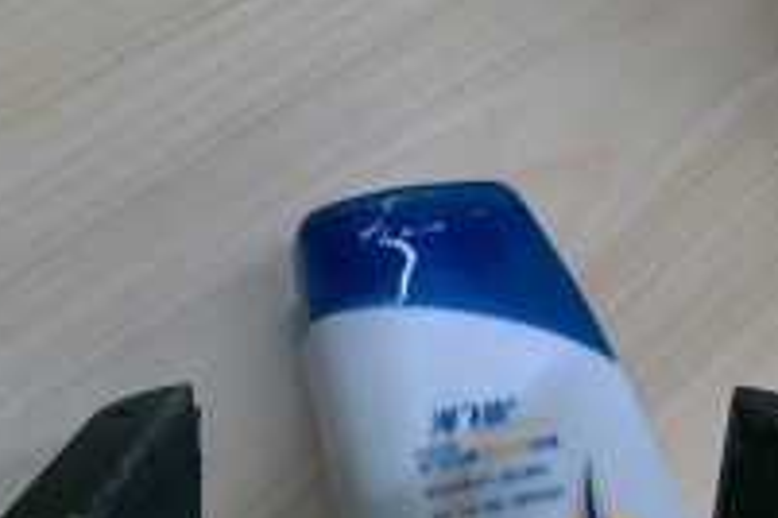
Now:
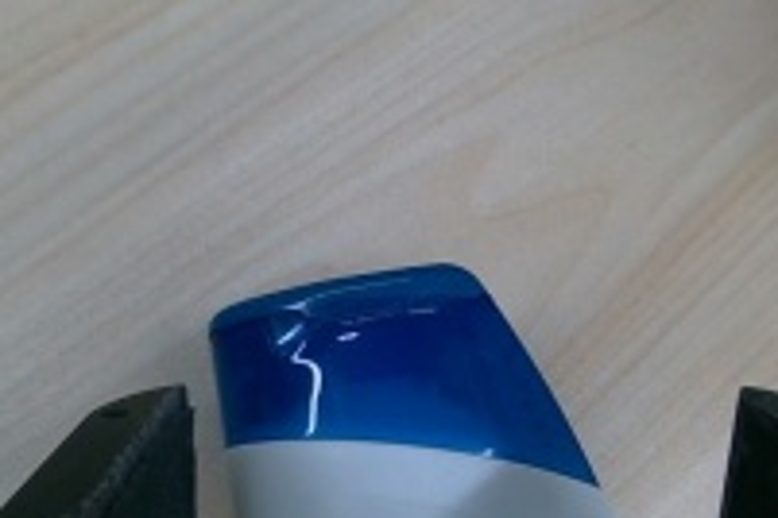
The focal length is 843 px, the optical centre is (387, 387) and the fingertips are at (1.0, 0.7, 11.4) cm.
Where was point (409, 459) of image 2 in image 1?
[474, 322]
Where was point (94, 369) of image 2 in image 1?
[184, 284]
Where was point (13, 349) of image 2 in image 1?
[115, 266]
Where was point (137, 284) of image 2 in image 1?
[221, 216]
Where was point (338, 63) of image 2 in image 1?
[388, 46]
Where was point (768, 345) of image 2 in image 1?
[750, 283]
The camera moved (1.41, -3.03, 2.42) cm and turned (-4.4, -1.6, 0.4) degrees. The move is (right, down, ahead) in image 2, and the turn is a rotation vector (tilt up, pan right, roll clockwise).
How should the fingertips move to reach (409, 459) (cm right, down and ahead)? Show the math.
Match in image 1: (474, 322)
Lens distortion: small
Without the rotation = (474, 322) rotated by (4.4, 1.6, -0.4) degrees = (498, 255)
Shift in y = 255 - 459 = -204 px
Pixels from centre = 255 - 387 = -132 px
Depth = (focal length · move down - pixels from centre · move ahead) / shift = (843 · (-3.03) - (-132) · 2.42) / (-204) = (-2554.29 - (-319.44)) / (-204) = -2234.85 / (-204) = 11.0 cm
Right of the camera = (x - centre x) · depth / focal length = (409 - 387) · 11.0 / 843 = 0.3 cm
Down from the camera = (y - centre y) · depth / focal length = (459 - 387) · 11.0 / 843 = 0.9 cm
Offset = (right, down, depth) - fingertips = (0.3, 0.9, 11.0) - (1.0, 0.7, 11.4) = (-0.7, 0.2, -0.4) cm
Between the fingers? yes
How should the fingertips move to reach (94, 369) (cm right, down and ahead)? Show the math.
Match in image 1: (184, 284)
Lens distortion: small
Without the rotation = (184, 284) rotated by (4.4, 1.6, -0.4) degrees = (205, 220)
Shift in y = 220 - 369 = -149 px
Pixels from centre = 220 - 387 = -167 px
Depth = (focal length · move down - pixels from centre · move ahead) / shift = (843 · (-3.03) - (-167) · 2.42) / (-149) = (-2554.29 - (-404.14)) / (-149) = -2150.15 / (-149) = 14.4 cm
Right of the camera = (x - centre x) · depth / focal length = (94 - 387) · 14.4 / 843 = -5.0 cm
Down from the camera = (y - centre y) · depth / focal length = (369 - 387) · 14.4 / 843 = -0.3 cm
Offset = (right, down, depth) - fingertips = (-5.0, -0.3, 14.4) - (1.0, 0.7, 11.4) = (-6.0, -1.0, 3.0) cm
Between the fingers? no
